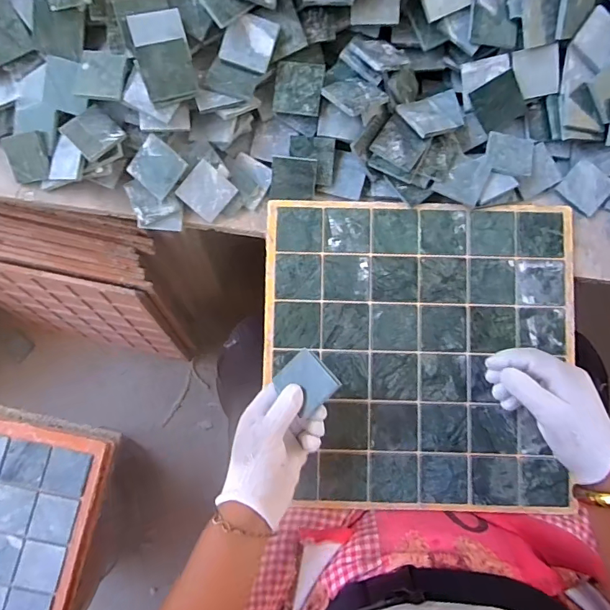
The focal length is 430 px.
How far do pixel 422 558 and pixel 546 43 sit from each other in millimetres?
524

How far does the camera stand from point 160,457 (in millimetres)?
912

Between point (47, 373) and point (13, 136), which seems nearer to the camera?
point (13, 136)

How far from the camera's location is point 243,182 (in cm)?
48.5

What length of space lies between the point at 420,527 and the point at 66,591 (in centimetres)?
41.5

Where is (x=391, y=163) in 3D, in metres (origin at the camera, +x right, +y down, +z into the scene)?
(0.091, -0.149, 0.454)

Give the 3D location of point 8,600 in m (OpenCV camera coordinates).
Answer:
(-0.345, 0.343, 0.501)

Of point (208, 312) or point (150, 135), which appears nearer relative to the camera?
point (150, 135)

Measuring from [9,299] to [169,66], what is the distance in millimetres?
595

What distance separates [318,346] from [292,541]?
19.9 cm

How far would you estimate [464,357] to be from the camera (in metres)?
0.460

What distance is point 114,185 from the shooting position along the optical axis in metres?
0.481

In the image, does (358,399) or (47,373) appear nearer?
(358,399)

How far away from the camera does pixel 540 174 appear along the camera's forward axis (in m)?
0.482

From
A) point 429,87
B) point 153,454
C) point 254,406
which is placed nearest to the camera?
point 254,406

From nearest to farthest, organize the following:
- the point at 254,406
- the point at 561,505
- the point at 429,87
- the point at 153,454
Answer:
the point at 254,406
the point at 561,505
the point at 429,87
the point at 153,454

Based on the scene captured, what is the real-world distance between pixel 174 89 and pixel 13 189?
24.3 centimetres

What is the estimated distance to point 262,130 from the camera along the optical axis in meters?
0.482

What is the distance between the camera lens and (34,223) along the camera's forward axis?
64.2 cm

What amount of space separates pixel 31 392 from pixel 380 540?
35.46 inches

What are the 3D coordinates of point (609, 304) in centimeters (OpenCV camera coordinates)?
(71.3, -0.2, 100.8)

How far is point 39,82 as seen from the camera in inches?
18.29

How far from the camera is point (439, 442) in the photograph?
452 millimetres
